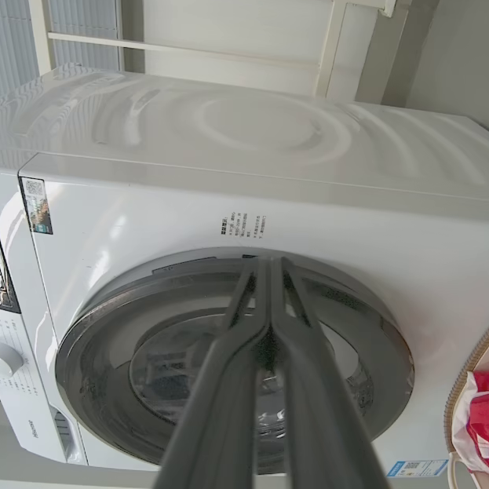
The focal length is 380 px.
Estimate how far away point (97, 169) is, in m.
0.407
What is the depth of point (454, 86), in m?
0.876
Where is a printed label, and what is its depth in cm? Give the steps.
Position in the image: (33, 185)
Opposite edges: (31, 178), (42, 233)
Apparent size = √((42 − 31)² + (233 − 178)²) = 56 px
Actual size ≈ 6.2 cm
Distance = focal length × actual size ÷ apparent size = 380 × 6.2 ÷ 56 = 42.1 cm
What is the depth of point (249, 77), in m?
1.288
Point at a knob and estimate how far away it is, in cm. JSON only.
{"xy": [1, 362], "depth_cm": 53.5}
